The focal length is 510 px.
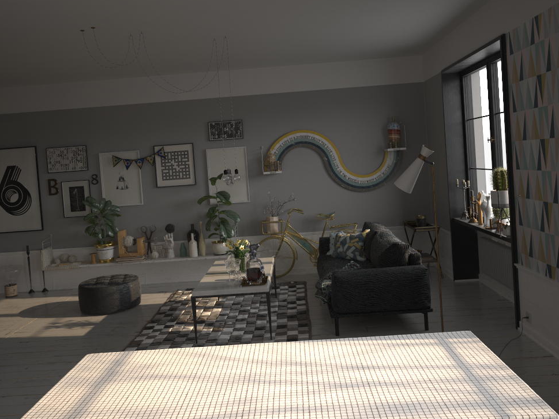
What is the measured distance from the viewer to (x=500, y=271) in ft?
18.0

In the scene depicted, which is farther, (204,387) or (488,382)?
(204,387)

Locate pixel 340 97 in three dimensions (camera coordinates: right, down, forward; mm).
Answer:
(865, -1602, 7208)

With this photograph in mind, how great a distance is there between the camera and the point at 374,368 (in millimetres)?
2140

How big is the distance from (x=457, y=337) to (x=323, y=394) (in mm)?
822

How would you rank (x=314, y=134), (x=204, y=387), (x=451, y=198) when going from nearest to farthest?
(x=204, y=387), (x=451, y=198), (x=314, y=134)

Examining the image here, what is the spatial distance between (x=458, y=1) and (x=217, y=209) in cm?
424

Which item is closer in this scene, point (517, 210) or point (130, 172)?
point (517, 210)

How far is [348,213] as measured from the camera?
7.37 m

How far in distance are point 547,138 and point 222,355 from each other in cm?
297

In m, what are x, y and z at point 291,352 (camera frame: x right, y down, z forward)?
(0.05, 0.65, 2.37)

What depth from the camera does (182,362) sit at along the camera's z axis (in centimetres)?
235

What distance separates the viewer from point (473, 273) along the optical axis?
642cm

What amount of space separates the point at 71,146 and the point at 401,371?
6.51 metres

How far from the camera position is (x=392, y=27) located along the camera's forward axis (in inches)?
212

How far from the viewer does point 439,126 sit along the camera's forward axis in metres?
6.61

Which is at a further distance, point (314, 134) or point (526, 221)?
point (314, 134)

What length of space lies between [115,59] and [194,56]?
94 cm

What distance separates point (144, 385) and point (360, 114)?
5755 millimetres

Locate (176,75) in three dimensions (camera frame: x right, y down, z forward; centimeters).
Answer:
(-148, -193, 724)

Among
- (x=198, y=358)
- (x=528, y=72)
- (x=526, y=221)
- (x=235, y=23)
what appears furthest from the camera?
(x=235, y=23)

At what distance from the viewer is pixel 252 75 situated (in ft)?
23.7

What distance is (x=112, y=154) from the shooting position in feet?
24.1
